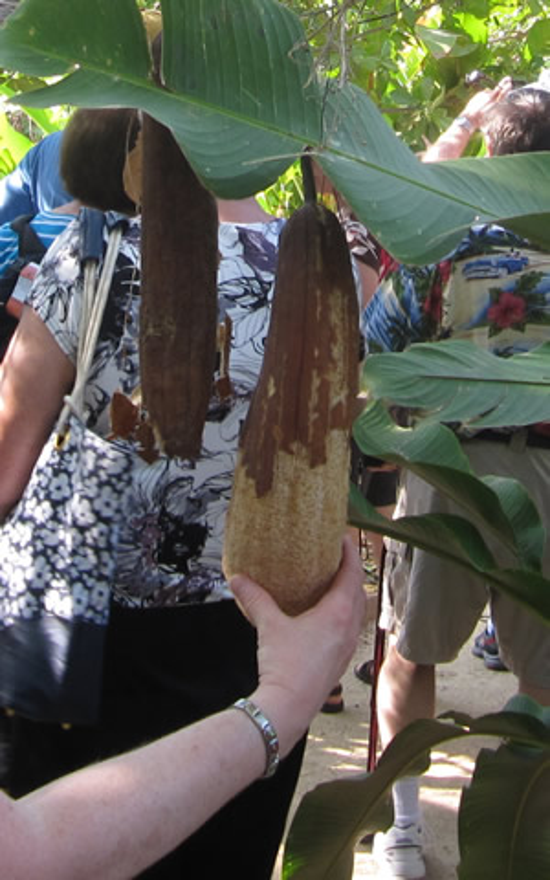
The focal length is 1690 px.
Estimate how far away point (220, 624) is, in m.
1.948
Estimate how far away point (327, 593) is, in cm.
135.4
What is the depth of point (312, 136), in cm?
128.4
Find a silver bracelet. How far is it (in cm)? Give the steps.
Pixel: (263, 732)
Endpoints: (246, 699), (275, 769)
Size in the image = sqrt((275 - 246)**2 + (769 - 699)**2) = 76 px
Real size ~ 6.4 cm
Distance from the camera = focal length * real size / size in the image = 1690 * 6.4 / 76 = 142.3 cm
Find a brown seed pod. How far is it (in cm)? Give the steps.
Pixel: (301, 420)
Endpoints: (279, 604), (323, 208)
Size in the image = sqrt((323 - 279)**2 + (604 - 208)**2) = 398 px
Real size ~ 30.3 cm
Distance from the camera = focal length * real size / size in the image = 1690 * 30.3 / 398 = 128.7 cm
